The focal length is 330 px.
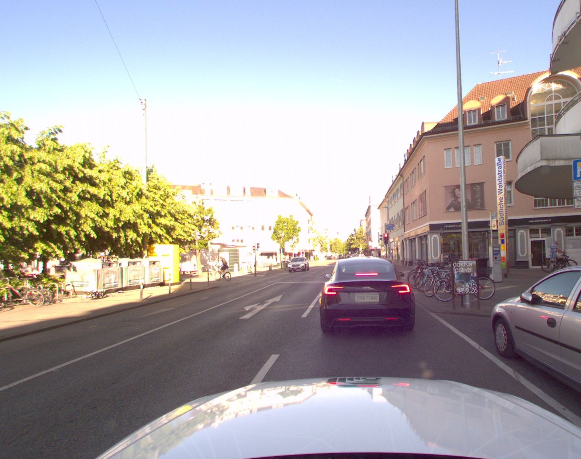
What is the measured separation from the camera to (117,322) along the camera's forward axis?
9.80 metres

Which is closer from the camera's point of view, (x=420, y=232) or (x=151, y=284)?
(x=151, y=284)

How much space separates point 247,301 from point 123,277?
27.4 ft

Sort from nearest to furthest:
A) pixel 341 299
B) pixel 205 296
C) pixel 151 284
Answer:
pixel 341 299, pixel 205 296, pixel 151 284

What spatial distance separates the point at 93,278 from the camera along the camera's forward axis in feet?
51.9

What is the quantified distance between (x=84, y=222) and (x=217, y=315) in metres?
10.6

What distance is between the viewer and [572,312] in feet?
8.91

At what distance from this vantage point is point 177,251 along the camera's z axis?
21834mm

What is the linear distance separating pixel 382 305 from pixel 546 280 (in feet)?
8.70

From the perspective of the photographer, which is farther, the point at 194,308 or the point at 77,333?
the point at 194,308

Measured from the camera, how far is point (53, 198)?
15.0m

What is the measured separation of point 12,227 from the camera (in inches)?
525

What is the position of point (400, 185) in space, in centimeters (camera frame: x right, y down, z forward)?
(1433, -558, 4074)

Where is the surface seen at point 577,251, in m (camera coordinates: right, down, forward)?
(20.59, 1.49, 20.27)

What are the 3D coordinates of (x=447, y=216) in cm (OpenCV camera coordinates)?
(1283, -106, 2503)

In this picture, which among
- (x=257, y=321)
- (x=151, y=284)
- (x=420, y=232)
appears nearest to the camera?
(x=257, y=321)

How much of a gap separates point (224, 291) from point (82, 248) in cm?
647

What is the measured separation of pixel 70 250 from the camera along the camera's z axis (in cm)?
1609

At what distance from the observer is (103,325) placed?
9507mm

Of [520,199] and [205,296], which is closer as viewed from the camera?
[205,296]

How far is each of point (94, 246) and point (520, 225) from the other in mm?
27259

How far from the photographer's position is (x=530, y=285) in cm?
366

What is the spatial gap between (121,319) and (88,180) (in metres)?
9.30
